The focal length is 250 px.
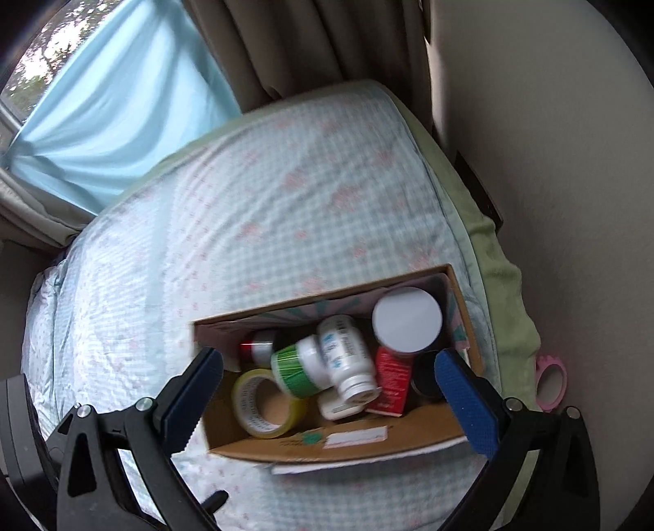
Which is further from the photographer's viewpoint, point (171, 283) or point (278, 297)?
point (171, 283)

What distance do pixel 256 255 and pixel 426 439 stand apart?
355 mm

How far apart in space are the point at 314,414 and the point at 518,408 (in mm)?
290

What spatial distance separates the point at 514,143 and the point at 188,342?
0.72m

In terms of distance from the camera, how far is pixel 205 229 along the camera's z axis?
0.46 meters

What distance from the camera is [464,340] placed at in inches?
8.29

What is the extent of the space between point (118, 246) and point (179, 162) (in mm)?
308

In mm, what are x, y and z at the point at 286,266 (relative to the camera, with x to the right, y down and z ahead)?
(-62, -20, 382)

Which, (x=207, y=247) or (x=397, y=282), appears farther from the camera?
(x=207, y=247)

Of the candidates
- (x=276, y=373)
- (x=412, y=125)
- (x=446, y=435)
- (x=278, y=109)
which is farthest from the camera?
(x=278, y=109)

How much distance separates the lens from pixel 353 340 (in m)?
0.27

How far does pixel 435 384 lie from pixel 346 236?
239 millimetres

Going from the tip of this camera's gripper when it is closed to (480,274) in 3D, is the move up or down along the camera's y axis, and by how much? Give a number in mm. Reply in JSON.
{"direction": "up", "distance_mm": 43}

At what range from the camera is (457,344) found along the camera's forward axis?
0.774 ft

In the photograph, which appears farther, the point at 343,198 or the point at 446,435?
the point at 343,198

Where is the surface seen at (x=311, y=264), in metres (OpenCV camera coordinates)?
(-0.023, -0.021, 0.371)

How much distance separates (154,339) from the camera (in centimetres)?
41.6

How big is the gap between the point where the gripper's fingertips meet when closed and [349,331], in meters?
0.15

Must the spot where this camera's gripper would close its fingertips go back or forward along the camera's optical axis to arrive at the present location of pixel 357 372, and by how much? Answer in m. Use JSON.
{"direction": "forward", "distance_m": 0.107}

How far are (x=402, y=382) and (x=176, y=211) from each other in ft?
1.90

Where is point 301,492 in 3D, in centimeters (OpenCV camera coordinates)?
(-3.8, 30.6, 26.0)

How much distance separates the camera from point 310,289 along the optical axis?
36.0 centimetres

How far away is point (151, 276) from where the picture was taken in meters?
0.47

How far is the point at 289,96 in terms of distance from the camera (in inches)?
22.18

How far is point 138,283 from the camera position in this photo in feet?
1.56

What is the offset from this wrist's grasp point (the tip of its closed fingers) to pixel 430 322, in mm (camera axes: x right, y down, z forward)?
(99, 5, 97)

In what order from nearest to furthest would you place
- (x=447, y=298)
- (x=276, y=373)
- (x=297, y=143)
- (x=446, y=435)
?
(x=446, y=435)
(x=447, y=298)
(x=276, y=373)
(x=297, y=143)
